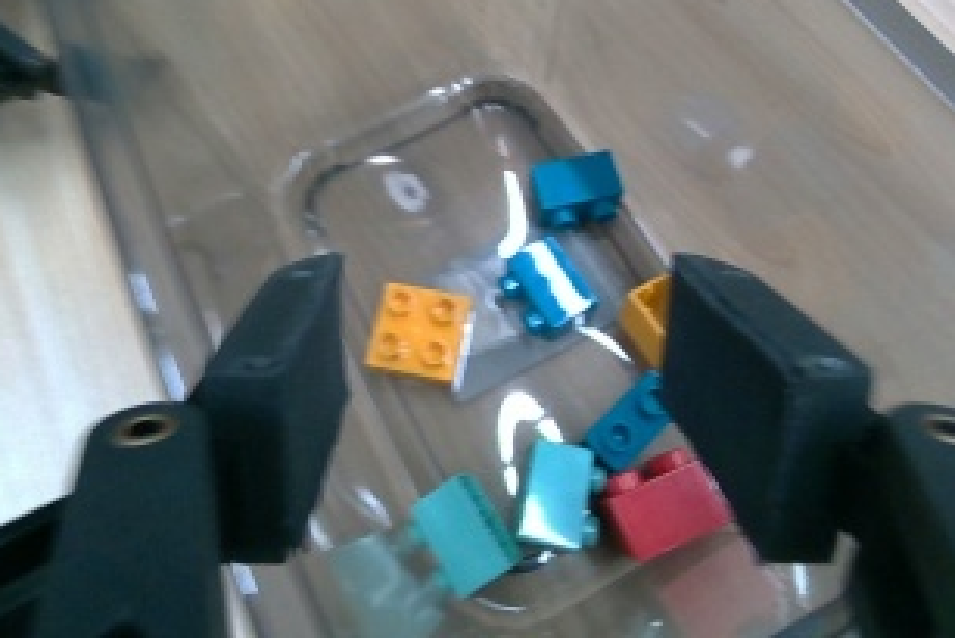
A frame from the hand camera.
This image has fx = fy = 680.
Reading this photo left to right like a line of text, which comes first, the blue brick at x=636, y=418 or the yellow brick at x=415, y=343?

The yellow brick.

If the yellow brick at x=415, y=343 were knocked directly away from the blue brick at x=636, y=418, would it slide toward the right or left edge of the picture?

Left.

